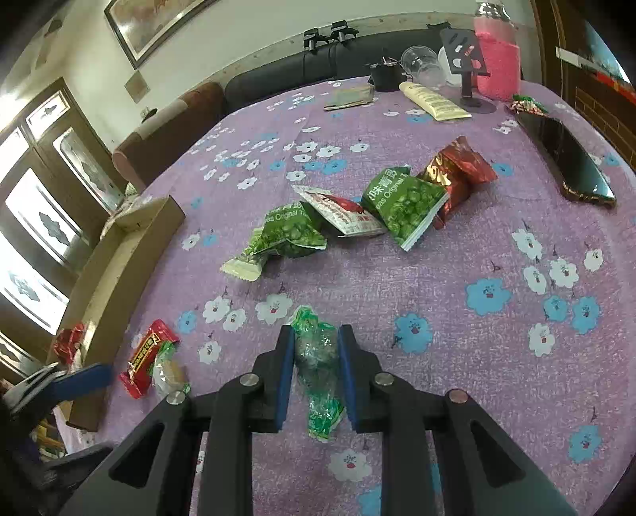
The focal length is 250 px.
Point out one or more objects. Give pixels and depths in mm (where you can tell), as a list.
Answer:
- purple flowered cloth [457, 278]: 123 mm
- clear green-printed candy packet [318, 373]

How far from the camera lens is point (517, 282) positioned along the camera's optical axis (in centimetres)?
10.5

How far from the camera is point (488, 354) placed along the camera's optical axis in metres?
0.09

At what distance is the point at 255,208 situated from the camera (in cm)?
23.0

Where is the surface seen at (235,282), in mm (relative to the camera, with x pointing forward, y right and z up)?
(181, -63, -11)

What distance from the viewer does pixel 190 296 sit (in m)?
0.19

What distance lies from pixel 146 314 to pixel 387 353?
8.85 inches

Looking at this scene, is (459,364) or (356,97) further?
(356,97)

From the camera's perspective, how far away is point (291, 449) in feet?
0.32

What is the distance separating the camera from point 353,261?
0.16 m

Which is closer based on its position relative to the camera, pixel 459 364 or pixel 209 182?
pixel 459 364

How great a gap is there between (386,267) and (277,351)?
8.4 centimetres

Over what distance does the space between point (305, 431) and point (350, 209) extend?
13.5 centimetres

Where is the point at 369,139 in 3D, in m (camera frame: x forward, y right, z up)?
(0.242, 0.059, 0.145)

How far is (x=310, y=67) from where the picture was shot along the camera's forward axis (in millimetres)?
1029

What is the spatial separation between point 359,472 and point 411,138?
28.3cm

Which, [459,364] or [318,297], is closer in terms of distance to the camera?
[459,364]

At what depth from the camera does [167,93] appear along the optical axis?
4.817 feet
